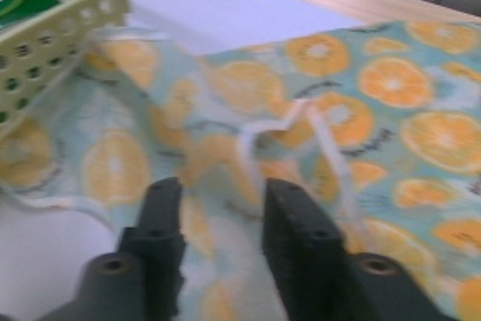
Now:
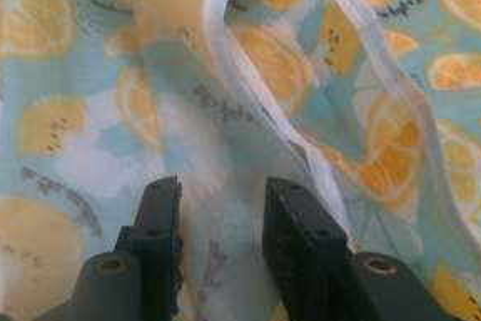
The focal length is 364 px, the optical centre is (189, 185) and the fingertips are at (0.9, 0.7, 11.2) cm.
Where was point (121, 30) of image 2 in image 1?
[176, 169]
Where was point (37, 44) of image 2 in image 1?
[130, 192]
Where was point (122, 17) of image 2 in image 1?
[179, 160]
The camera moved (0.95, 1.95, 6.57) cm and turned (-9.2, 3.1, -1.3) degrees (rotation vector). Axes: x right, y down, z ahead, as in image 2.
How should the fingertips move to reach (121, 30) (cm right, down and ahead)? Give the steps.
In image 1: (176, 169)
Lens distortion: small
Corrected for the turn = (176, 169) rotated by (9.2, -3.1, 1.3) degrees = (157, 109)
Shift in y = 109 - 30 = 79 px
Pixels from centre = 109 - 185 = -76 px
Depth = (focal length · move down - pixels from centre · move ahead) / shift = (364 · 1.95 - (-76) · 6.57) / 79 = (709.8 - (-499.32)) / 79 = 1209.12 / 79 = 15.3 cm
Right of the camera = (x - centre x) · depth / focal length = (121 - 189) · 15.3 / 364 = -2.9 cm
Down from the camera = (y - centre y) · depth / focal length = (30 - 185) · 15.3 / 364 = -6.5 cm
Offset = (right, down, depth) - fingertips = (-2.9, -6.5, 15.3) - (0.9, 0.7, 11.2) = (-3.8, -7.2, 4.1) cm
Would closing now pinch that exact spot? no
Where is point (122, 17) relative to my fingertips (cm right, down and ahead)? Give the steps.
In image 1: (179, 160)
Lens distortion: small
Corrected for the turn = (179, 160) rotated by (9.2, -3.1, 1.3) degrees = (160, 99)
Shift in y = 99 - 17 = 82 px
Pixels from centre = 99 - 185 = -86 px
Depth = (focal length · move down - pixels from centre · move ahead) / shift = (364 · 1.95 - (-86) · 6.57) / 82 = (709.8 - (-565.02)) / 82 = 1274.82 / 82 = 15.5 cm
Right of the camera = (x - centre x) · depth / focal length = (122 - 189) · 15.5 / 364 = -2.9 cm
Down from the camera = (y - centre y) · depth / focal length = (17 - 185) · 15.5 / 364 = -7.2 cm
Offset = (right, down, depth) - fingertips = (-2.9, -7.2, 15.5) - (0.9, 0.7, 11.2) = (-3.8, -7.9, 4.3) cm
Would closing now pinch that exact spot? no
